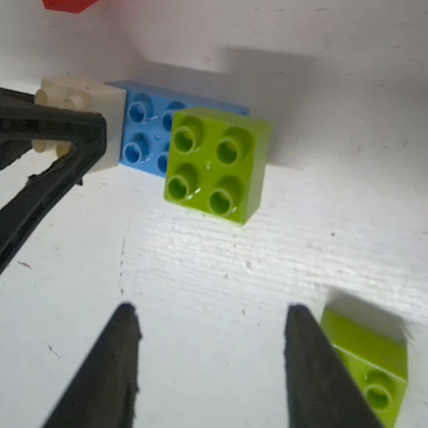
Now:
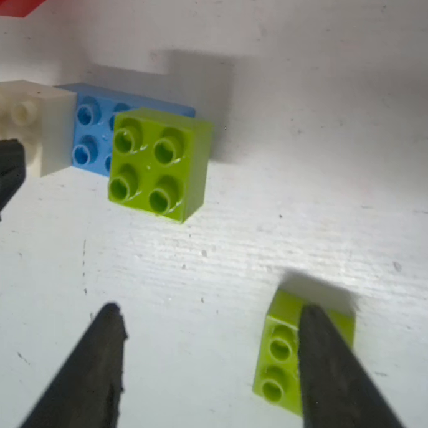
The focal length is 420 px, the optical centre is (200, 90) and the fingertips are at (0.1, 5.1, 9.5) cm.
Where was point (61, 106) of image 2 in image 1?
[110, 103]
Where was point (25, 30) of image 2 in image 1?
[74, 26]
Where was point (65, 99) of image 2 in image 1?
[115, 96]
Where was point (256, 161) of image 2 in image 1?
[310, 175]
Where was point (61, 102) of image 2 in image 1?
[110, 99]
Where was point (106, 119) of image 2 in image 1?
[159, 117]
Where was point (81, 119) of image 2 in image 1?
[133, 117]
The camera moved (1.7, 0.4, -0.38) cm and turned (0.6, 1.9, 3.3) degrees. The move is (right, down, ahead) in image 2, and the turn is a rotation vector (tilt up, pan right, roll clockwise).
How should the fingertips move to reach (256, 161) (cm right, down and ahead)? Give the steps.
In image 1: (310, 175)
Lens distortion: small
Without the rotation = (310, 175) rotated by (-0.6, -1.9, -3.3) degrees = (300, 173)
Disparity in x = 300 − 256 = 44 px
Pixels from centre = 300 − 200 = 100 px
Depth = (focal length × move right − pixels from centre × move ahead) ÷ disparity = (420 × 1.7 − 100 × (-0.38)) ÷ 44 = (714 − (-38)) ÷ 44 = 752 ÷ 44 = 17.1 cm
Right of the camera ≈ 2.3 cm
Down from the camera ≈ 2.7 cm
From the fingertips = (right, down, depth) − fingertips = (2.3, 2.7, 17.1) − (0.1, 5.1, 9.5) = (2.2, -2.4, 7.6) cm
Between the fingers? no
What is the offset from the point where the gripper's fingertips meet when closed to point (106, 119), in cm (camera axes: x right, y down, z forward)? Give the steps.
In image 1: (159, 117)
Lens distortion: small
Without the rotation = (159, 117) rotated by (-0.6, -1.9, -3.3) degrees = (147, 124)
Disparity in x = 147 − 106 = 41 px
Pixels from centre = 147 − 200 = -53 px
Depth = (focal length × move right − pixels from centre × move ahead) ÷ disparity = (420 × 1.7 − (-53) × (-0.38)) ÷ 41 = (714 − 20.14) ÷ 41 = 693.86 ÷ 41 = 16.9 cm
Right of the camera = (x − centre x) × depth ÷ focal length = (106 − 200) × 16.9 ÷ 420 = -3.8 cm
Down from the camera = (y − centre y) × depth ÷ focal length = (119 − 90) × 16.9 ÷ 420 = 1.2 cm
From the fingertips = (right, down, depth) − fingertips = (-3.8, 1.2, 16.9) − (0.1, 5.1, 9.5) = (-3.9, -3.9, 7.4) cm
Between the fingers? no
